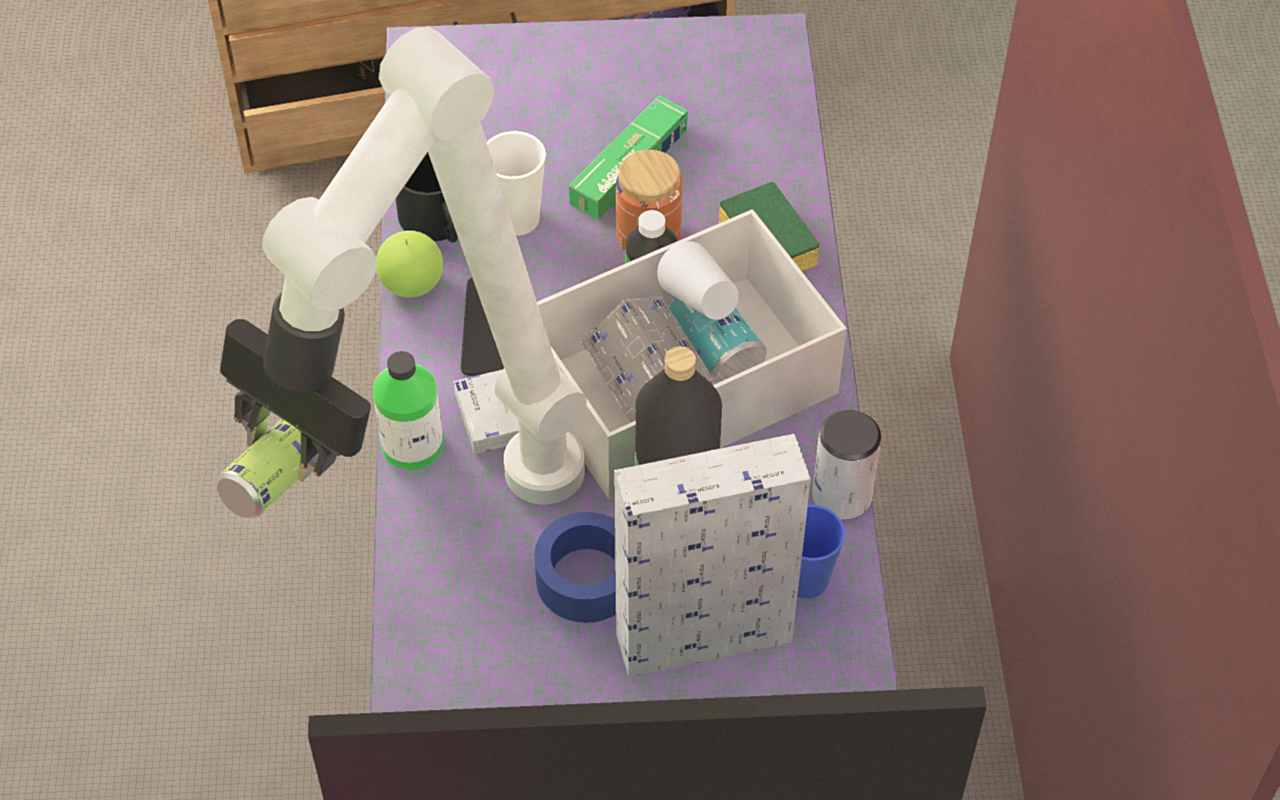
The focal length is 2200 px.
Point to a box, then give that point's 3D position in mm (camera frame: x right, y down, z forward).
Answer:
(636,347), at (-4, -58, 2428)

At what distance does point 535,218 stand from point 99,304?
3.954 ft

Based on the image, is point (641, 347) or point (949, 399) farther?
point (949, 399)

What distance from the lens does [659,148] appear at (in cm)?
272.3

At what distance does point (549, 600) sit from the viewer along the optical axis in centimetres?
233.5

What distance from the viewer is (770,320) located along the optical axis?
2582mm

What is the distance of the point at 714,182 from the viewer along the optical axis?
106.92 inches

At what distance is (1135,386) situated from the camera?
2379mm

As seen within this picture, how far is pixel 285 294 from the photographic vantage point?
6.245 feet

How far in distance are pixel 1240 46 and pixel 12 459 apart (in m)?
2.241

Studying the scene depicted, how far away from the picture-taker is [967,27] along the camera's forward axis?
3979 mm

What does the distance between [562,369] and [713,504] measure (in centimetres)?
37.5

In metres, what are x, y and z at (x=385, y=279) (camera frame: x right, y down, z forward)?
(-0.297, -0.140, 2.566)

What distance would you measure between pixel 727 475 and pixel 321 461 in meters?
0.380

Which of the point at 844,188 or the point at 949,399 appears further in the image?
the point at 844,188

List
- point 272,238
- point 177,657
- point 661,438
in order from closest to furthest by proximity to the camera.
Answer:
1. point 272,238
2. point 661,438
3. point 177,657

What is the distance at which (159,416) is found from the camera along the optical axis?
3456 millimetres

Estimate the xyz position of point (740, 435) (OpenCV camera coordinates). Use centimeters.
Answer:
(11.3, 4.0, 247.9)
